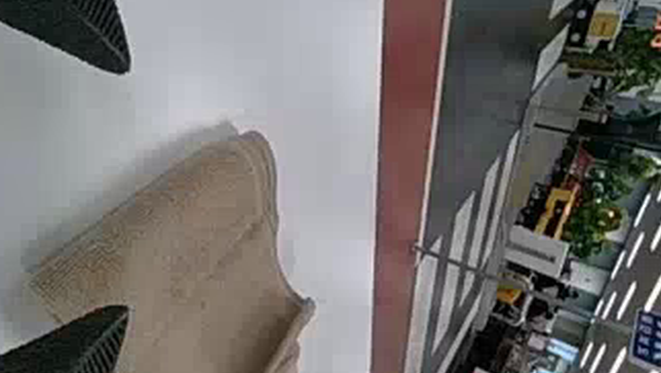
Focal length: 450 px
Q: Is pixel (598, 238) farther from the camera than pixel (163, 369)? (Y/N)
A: Y
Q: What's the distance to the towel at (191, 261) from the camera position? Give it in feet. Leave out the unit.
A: 1.0
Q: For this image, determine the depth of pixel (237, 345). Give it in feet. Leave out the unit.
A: 1.2
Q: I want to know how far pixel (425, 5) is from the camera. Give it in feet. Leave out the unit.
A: 8.2
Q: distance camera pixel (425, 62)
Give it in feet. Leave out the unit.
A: 8.9
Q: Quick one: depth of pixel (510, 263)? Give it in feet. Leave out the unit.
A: 24.3
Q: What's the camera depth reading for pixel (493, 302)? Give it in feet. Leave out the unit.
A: 26.5
